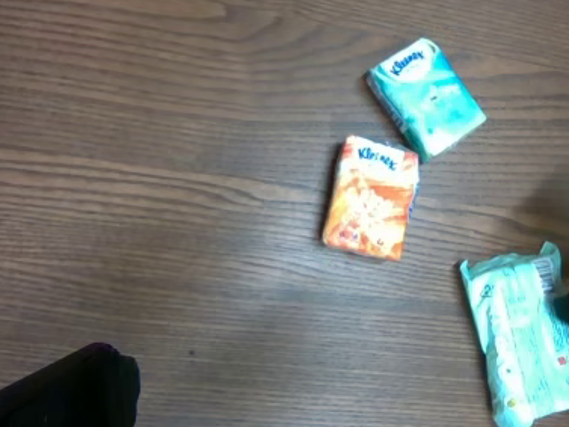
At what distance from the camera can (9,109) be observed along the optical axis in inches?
13.13

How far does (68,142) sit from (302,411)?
9.00 inches

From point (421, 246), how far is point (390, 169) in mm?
66

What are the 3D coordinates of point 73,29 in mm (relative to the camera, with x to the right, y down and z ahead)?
(-136, -121, 341)

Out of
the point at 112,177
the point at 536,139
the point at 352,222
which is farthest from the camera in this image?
the point at 536,139

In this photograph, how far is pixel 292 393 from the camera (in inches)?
12.84

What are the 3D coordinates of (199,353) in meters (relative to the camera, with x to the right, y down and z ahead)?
(-0.052, 0.089, 0.325)

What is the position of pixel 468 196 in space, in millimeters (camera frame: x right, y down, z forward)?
(137, -12, 348)

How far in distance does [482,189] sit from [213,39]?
0.220m

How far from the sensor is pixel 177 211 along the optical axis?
1.094 ft

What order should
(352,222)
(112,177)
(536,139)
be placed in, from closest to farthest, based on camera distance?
(352,222)
(112,177)
(536,139)

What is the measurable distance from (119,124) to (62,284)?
106 mm

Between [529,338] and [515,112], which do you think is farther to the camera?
[515,112]

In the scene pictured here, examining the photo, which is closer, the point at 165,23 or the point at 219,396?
the point at 219,396

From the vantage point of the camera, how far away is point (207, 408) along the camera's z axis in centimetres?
32.2

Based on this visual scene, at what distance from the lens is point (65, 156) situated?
333mm

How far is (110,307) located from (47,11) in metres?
0.196

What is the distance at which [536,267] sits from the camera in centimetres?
32.8

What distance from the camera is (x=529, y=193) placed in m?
0.351

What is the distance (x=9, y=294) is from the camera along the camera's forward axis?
1.058ft

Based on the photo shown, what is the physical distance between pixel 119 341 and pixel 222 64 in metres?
0.193

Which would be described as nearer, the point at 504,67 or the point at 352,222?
the point at 352,222

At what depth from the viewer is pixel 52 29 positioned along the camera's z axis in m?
0.340
